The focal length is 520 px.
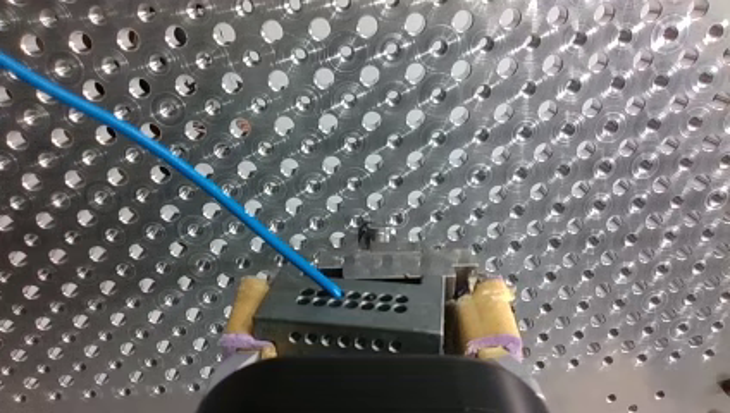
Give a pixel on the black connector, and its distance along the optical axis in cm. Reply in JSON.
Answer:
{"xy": [343, 322], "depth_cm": 14.3}

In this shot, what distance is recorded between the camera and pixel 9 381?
0.291 m

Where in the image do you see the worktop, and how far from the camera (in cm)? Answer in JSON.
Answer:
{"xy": [558, 128], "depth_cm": 24.0}

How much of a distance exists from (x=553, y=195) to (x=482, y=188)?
35 millimetres

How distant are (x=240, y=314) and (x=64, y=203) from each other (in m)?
0.143

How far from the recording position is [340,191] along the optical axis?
24.9cm

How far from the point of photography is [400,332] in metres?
0.139

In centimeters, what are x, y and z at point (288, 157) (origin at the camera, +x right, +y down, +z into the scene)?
(-3.7, -2.9, 24.0)

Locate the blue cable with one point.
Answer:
(173, 160)

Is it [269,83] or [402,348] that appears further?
[269,83]

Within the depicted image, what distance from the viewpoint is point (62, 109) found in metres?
0.226

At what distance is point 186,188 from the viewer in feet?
0.803

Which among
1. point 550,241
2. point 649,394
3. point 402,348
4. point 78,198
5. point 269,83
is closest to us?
point 402,348

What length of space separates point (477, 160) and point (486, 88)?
0.111 feet

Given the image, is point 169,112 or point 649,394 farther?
point 649,394

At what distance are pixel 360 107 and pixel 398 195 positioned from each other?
0.047 meters

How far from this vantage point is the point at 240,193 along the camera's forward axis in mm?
247

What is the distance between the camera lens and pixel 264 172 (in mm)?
242

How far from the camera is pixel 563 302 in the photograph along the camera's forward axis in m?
0.282

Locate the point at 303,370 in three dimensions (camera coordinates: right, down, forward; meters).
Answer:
(-0.013, 0.030, 0.105)
